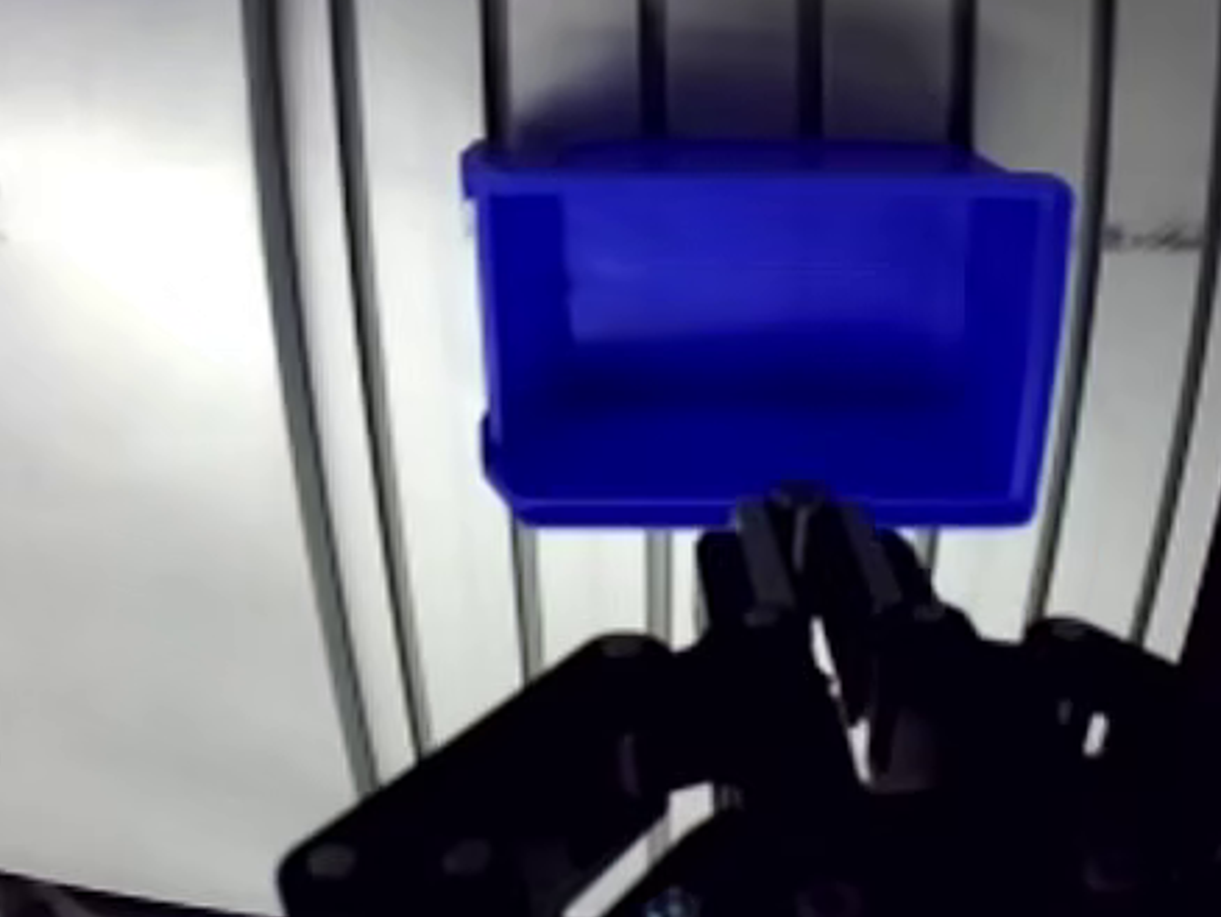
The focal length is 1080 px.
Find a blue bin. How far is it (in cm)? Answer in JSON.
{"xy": [773, 307], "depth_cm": 35.2}
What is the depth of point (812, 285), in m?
0.348
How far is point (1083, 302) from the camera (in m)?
0.352
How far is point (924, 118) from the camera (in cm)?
32.6
